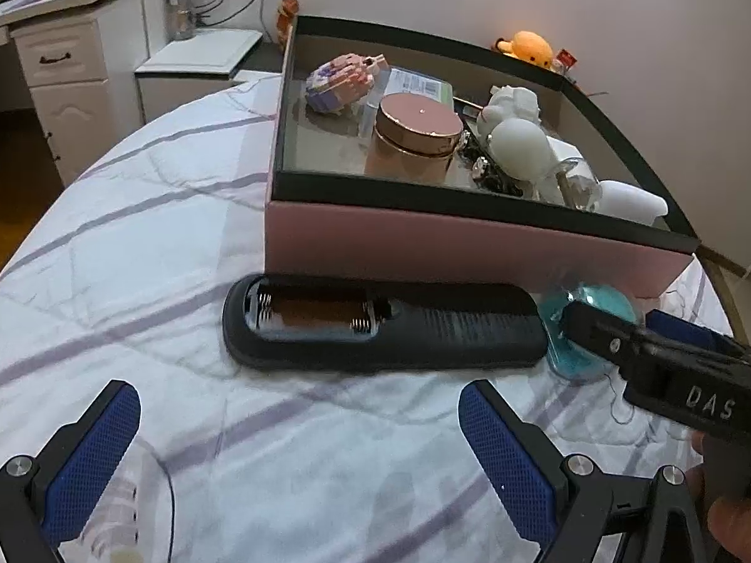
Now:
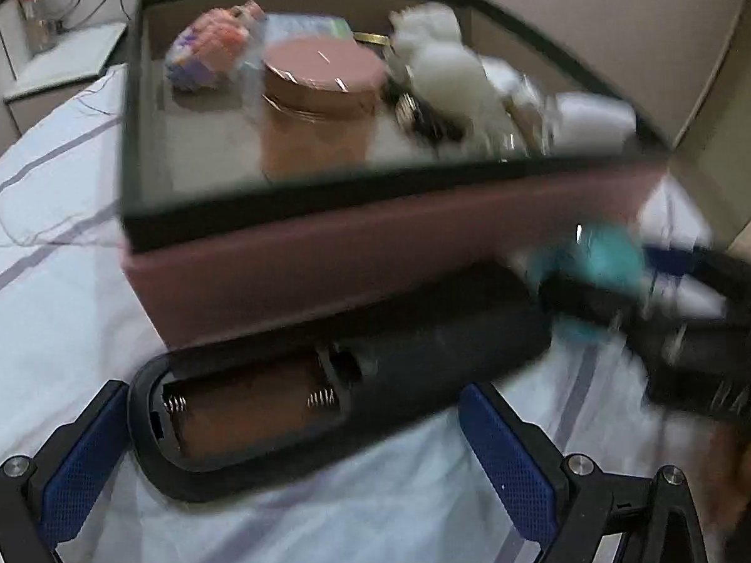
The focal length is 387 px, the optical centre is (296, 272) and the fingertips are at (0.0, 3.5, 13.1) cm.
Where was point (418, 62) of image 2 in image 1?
[498, 130]
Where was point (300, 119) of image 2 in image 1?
[397, 152]
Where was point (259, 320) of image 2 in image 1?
[334, 270]
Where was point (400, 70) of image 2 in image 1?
[484, 134]
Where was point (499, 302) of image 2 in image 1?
[509, 314]
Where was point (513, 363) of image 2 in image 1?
[508, 361]
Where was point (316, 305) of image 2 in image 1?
[376, 272]
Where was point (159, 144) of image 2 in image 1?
[292, 144]
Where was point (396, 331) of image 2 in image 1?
[425, 303]
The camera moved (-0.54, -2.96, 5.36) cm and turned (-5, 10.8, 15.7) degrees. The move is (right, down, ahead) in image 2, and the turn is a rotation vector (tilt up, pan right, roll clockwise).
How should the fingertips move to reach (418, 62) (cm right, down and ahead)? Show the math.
Match in image 1: (498, 130)
Lens distortion: too large to triangulate
Depth ≈ 18.2 cm
Right of the camera ≈ 6.7 cm
Down from the camera ≈ -11.5 cm
From the fingertips = (right, down, depth) - fingertips = (6.7, -11.5, 18.2) - (0.0, 3.5, 13.1) = (6.7, -15.0, 5.1) cm
Would closing now pinch that exact spot? no
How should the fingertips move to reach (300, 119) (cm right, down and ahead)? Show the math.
Match in image 1: (397, 152)
Lens distortion: too large to triangulate
Depth ≈ 12.5 cm
Right of the camera ≈ 0.1 cm
Down from the camera ≈ -5.2 cm
From the fingertips = (right, down, depth) - fingertips = (0.1, -5.2, 12.5) - (0.0, 3.5, 13.1) = (0.1, -8.7, -0.6) cm
Would closing now pinch that exact spot? no
